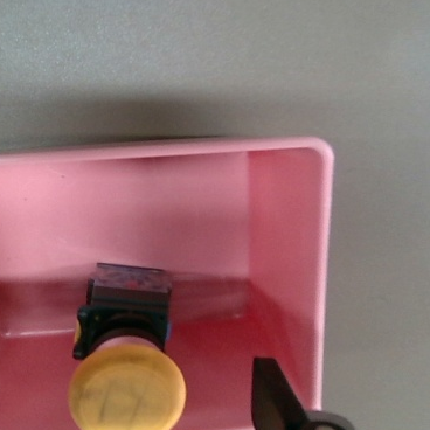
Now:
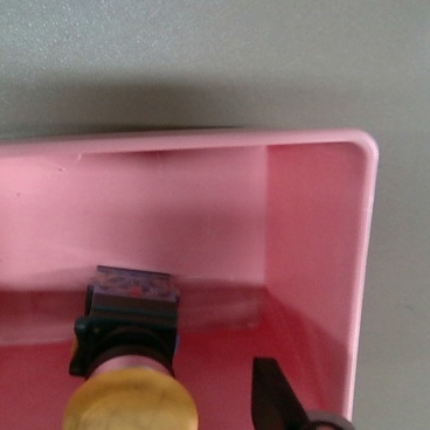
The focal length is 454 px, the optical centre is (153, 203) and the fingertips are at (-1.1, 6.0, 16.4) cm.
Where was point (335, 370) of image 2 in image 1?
[308, 355]
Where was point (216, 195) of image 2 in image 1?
[203, 197]
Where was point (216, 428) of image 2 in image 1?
[205, 403]
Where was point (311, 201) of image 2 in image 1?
[283, 201]
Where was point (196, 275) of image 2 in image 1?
[187, 270]
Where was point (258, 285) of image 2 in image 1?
[243, 279]
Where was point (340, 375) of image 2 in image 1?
[311, 359]
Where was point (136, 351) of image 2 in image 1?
[131, 332]
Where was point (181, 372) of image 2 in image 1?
[174, 355]
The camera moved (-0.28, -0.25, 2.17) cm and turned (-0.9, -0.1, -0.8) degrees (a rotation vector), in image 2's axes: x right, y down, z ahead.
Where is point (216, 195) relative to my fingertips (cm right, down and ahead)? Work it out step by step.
Same point in image 1: (203, 197)
Lens distortion: small
Corrected for the turn = (203, 197) rotated by (0.9, 0.1, 0.8) degrees = (204, 191)
Parallax in x = 204 - 216 = -12 px
Pixels from centre = 204 - 153 = 51 px
Depth = (focal length * move right - pixels from centre * move ahead) / parallax = (454 * (-0.28) - 51 * 2.17) / (-12) = (-127.12 - 110.67) / (-12) = -237.79 / (-12) = 19.8 cm
Right of the camera = (x - centre x) * depth / focal length = (216 - 153) * 19.8 / 454 = 2.7 cm
Down from the camera = (y - centre y) * depth / focal length = (195 - 203) * 19.8 / 454 = -0.3 cm
Offset = (right, down, depth) - fingertips = (2.7, -0.3, 19.8) - (-1.1, 6.0, 16.4) = (3.8, -6.3, 3.4) cm
Between the fingers? no
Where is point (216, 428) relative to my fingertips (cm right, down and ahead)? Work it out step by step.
Same point in image 1: (205, 403)
Lens distortion: small
Corrected for the turn = (205, 403) rotated by (0.9, 0.1, 0.8) degrees = (203, 395)
Parallax in y = 395 - 428 = -33 px
Pixels from centre = 395 - 203 = 192 px
Depth = (focal length * move down - pixels from centre * move ahead) / parallax = (454 * (-0.25) - 192 * 2.17) / (-33) = (-113.5 - 416.64) / (-33) = -530.14 / (-33) = 16.1 cm
Right of the camera = (x - centre x) * depth / focal length = (216 - 153) * 16.1 / 454 = 2.2 cm
Down from the camera = (y - centre y) * depth / focal length = (428 - 203) * 16.1 / 454 = 8.0 cm
Offset = (right, down, depth) - fingertips = (2.2, 8.0, 16.1) - (-1.1, 6.0, 16.4) = (3.3, 2.0, -0.3) cm
Between the fingers? no
